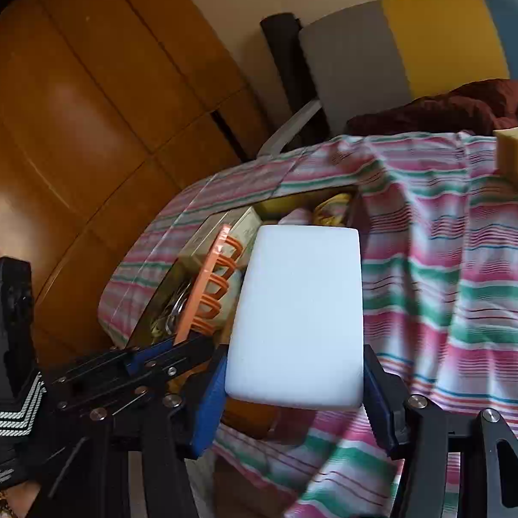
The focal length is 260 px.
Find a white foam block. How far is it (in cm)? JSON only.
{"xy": [295, 351], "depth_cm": 10.4}
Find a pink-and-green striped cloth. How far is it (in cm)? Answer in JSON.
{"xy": [485, 311], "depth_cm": 18.1}
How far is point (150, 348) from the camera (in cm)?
15.4
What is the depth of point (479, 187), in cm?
26.0
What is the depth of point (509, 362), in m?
0.145
